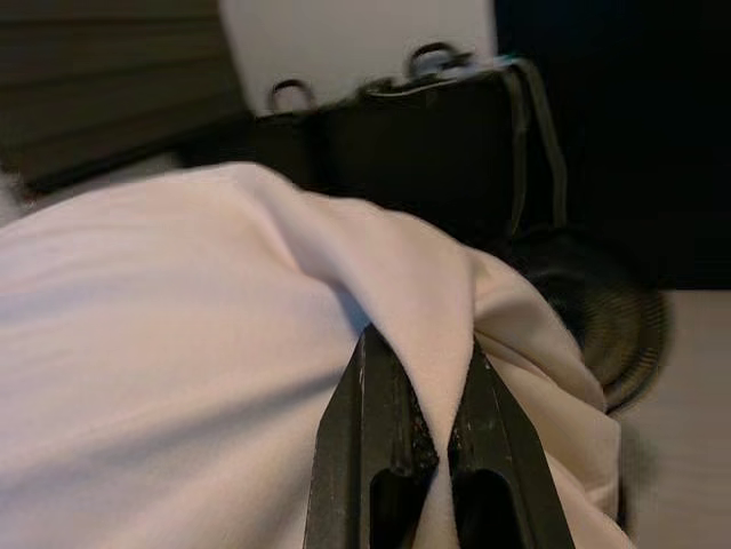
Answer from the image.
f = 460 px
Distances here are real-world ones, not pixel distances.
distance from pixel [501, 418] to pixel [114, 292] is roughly 11 centimetres
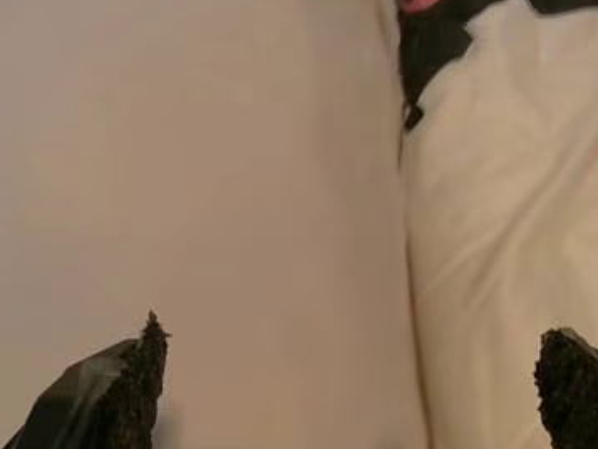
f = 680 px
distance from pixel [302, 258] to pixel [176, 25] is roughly 11 centimetres
